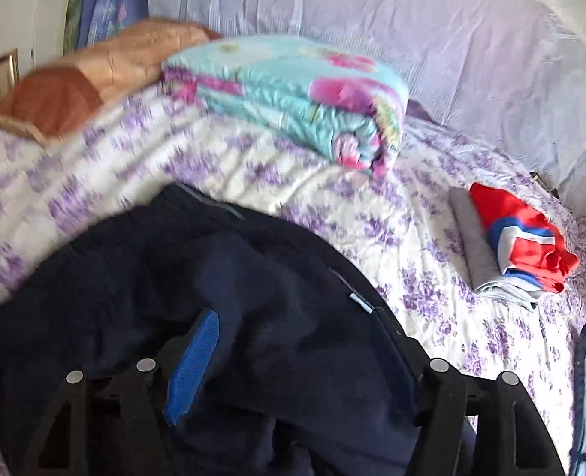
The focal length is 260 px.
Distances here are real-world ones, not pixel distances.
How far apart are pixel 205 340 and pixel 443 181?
0.560 metres

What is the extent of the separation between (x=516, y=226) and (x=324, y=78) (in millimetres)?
374

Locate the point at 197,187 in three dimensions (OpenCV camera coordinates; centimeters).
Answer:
(-10.6, -5.7, 27.6)

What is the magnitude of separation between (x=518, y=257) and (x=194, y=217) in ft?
1.361

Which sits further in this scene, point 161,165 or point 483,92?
point 483,92

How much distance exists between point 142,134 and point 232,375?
0.326m

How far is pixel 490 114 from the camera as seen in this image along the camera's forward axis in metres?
0.525

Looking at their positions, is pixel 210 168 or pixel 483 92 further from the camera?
pixel 483 92

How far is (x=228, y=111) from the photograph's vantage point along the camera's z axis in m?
0.391

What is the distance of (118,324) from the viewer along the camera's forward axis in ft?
0.480

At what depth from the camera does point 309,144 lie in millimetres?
379

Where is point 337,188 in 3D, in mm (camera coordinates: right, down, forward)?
(57, -64, 336)

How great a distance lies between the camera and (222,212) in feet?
0.795

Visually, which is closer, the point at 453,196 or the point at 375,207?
the point at 375,207

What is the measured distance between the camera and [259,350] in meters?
0.168

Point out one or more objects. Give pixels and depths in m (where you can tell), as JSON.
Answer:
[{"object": "purple-flowered sheet", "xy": [337, 205], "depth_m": 0.313}, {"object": "brown pillow", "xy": [93, 76]}, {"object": "folded floral quilt", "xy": [294, 94], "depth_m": 0.355}, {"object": "dark navy pants", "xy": [260, 308], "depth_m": 0.184}]

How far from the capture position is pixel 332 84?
338mm

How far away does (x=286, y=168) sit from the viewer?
1.105 ft
